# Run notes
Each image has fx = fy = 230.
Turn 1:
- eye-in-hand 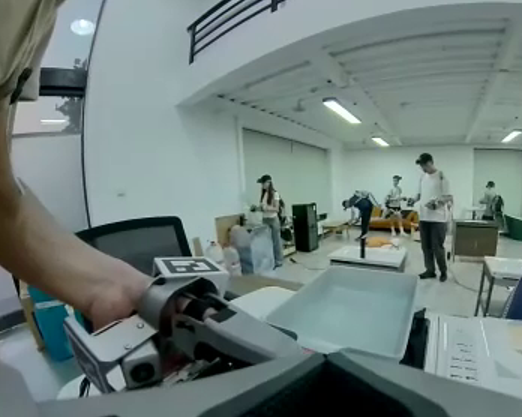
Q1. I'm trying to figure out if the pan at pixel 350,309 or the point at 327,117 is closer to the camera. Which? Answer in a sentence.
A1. The nearer one is the pan at pixel 350,309.

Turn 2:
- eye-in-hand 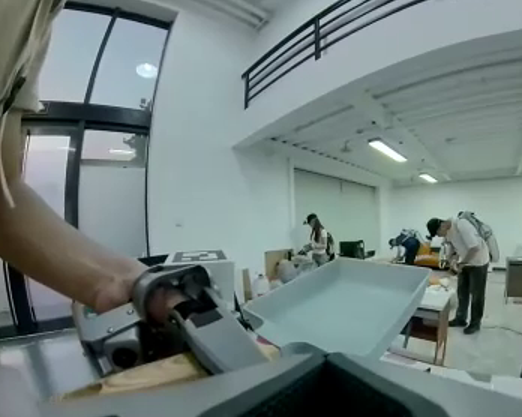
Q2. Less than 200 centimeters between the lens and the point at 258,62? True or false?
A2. False

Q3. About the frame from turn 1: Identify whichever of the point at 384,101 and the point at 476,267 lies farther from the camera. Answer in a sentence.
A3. It's the point at 384,101.

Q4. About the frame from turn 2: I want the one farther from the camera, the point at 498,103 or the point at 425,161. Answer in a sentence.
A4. The farther one is the point at 425,161.

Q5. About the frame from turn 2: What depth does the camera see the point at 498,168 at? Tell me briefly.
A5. Somewhere near 352 centimeters.

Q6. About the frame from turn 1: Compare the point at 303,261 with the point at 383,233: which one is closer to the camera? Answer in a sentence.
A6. The closer one is the point at 303,261.

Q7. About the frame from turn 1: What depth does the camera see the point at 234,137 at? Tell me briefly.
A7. Maybe 398 centimeters.

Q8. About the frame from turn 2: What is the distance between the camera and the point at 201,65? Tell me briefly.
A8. Close to 343 centimeters.

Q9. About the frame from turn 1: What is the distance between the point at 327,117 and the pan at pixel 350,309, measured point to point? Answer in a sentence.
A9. I'd say 495 centimeters.

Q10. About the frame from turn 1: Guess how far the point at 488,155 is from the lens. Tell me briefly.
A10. Close to 371 centimeters.

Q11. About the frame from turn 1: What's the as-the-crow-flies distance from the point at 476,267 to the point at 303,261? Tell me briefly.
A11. About 301 centimeters apart.

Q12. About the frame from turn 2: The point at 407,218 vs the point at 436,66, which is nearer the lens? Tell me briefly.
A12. Should be the point at 436,66.

